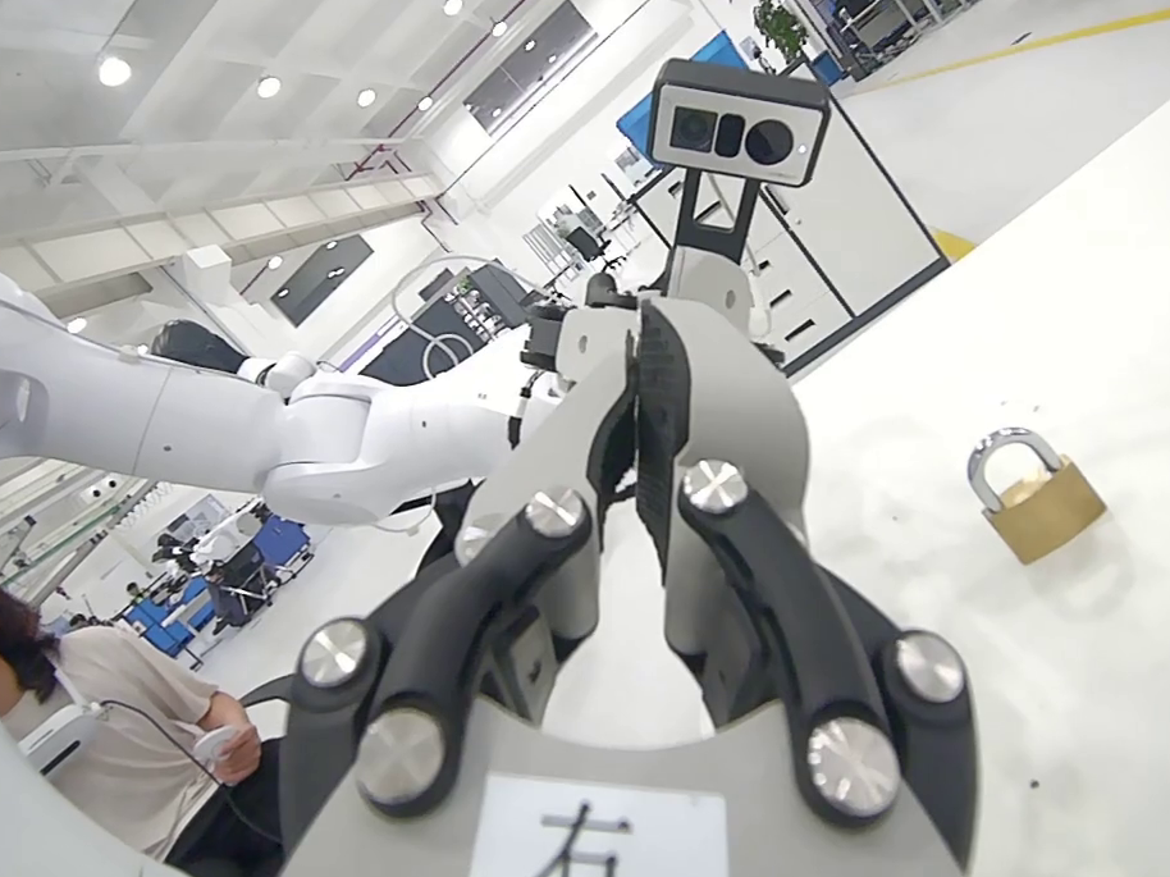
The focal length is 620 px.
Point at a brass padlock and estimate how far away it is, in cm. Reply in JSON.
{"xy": [1047, 507], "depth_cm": 27.4}
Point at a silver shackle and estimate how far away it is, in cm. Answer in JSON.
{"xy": [996, 442], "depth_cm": 27.8}
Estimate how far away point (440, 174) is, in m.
6.600
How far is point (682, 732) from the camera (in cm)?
36.3
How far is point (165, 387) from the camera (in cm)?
44.8
